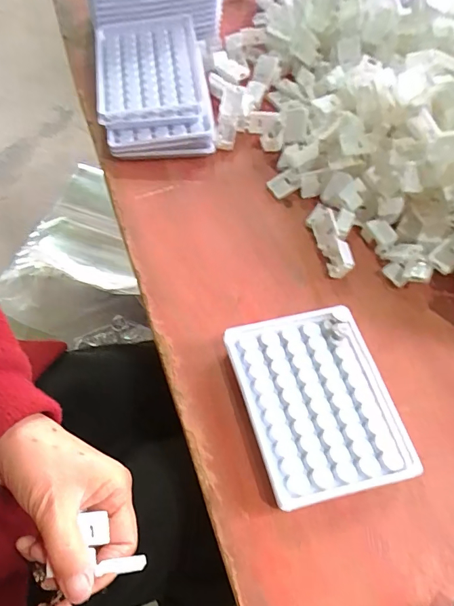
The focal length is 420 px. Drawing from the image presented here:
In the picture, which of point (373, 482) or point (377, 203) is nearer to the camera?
point (373, 482)

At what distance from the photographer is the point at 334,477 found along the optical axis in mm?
253

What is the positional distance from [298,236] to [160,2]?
0.28 meters

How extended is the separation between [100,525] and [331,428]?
161 mm

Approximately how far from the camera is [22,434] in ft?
0.74

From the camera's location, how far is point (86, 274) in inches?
30.48

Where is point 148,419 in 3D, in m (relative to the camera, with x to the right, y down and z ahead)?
(-0.068, 0.104, 0.341)

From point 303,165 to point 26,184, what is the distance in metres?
0.93

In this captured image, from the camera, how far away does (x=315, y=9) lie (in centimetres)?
51.7

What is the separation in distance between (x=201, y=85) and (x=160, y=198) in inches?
4.56

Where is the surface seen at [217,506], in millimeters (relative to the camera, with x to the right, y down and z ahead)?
(-6, 131, 245)

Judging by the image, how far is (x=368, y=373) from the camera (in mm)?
294

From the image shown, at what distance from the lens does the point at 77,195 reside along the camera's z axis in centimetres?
90.7

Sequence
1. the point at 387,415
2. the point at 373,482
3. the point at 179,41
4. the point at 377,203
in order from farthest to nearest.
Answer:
the point at 179,41
the point at 377,203
the point at 387,415
the point at 373,482

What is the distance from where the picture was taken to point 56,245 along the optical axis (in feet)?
2.72

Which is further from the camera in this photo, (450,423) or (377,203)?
(377,203)

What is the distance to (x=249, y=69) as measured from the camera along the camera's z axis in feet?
1.65

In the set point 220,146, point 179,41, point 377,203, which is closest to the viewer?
point 377,203

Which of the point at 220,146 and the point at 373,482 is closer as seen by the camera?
the point at 373,482

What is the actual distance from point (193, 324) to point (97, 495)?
0.15 meters

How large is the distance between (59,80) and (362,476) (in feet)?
4.42

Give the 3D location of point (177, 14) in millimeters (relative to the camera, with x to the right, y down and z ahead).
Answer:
(-53, -258, 496)

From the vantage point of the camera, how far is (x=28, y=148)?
1.20 meters
